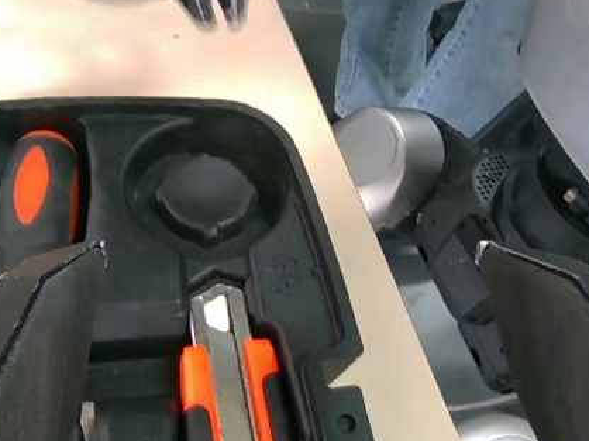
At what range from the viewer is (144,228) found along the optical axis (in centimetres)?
18.3

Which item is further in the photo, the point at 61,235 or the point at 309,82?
the point at 309,82

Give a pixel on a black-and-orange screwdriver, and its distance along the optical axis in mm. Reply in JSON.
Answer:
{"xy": [38, 196], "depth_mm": 177}

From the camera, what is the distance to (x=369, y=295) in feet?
0.684

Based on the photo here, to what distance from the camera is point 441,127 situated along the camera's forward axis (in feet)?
1.372

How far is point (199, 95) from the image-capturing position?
0.249 metres

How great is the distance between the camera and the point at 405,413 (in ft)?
0.610

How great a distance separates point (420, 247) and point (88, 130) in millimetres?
265

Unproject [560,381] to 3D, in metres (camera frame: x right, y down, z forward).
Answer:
(0.038, 0.023, 0.081)

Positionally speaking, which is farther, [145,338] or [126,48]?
[126,48]

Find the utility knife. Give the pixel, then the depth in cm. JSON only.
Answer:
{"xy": [228, 429], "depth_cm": 15.1}

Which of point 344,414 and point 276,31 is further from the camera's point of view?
point 276,31

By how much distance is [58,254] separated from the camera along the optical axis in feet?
0.285

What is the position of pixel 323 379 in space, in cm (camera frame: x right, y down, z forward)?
(0.8, 4.5, 15.7)

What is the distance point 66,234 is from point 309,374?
88 mm

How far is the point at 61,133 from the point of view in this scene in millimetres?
201

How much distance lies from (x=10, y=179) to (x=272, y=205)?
0.295 feet

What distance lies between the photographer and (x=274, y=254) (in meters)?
0.183

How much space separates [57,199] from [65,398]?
11.6cm
